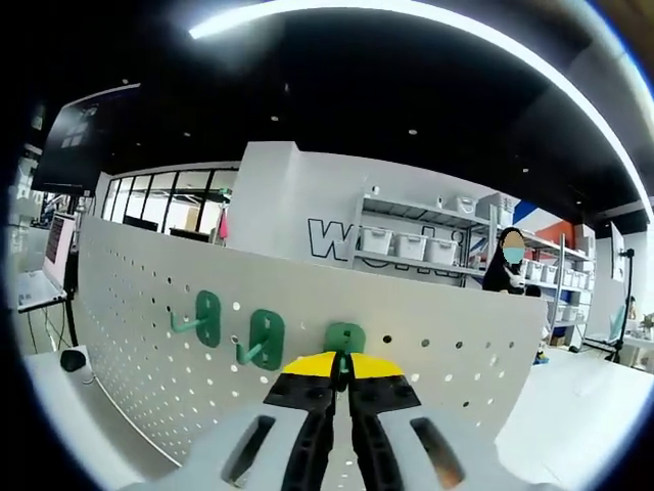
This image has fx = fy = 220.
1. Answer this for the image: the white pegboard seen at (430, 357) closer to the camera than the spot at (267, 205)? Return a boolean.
true
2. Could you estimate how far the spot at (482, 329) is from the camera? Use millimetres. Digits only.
118
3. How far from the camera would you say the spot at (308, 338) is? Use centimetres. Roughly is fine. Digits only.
13
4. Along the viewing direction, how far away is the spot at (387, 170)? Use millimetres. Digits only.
2672
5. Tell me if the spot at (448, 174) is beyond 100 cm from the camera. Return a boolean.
true
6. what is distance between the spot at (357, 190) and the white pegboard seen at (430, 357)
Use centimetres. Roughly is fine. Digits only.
268
